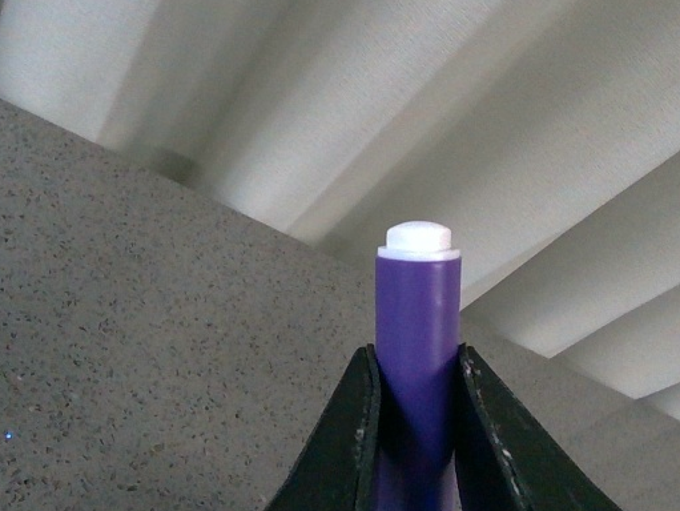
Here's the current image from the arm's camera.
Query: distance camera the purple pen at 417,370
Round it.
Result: roughly 9 centimeters
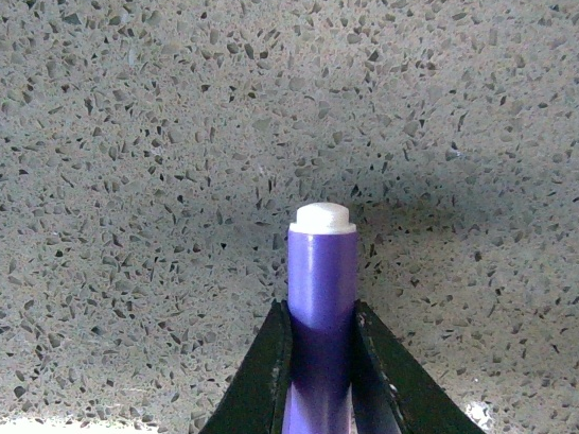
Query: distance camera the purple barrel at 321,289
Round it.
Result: roughly 9 centimeters
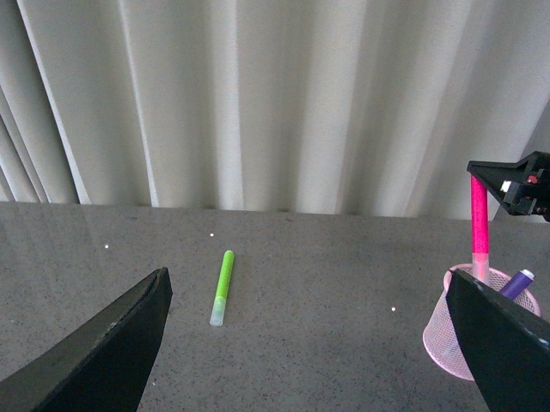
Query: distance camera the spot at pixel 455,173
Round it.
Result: roughly 65 centimeters
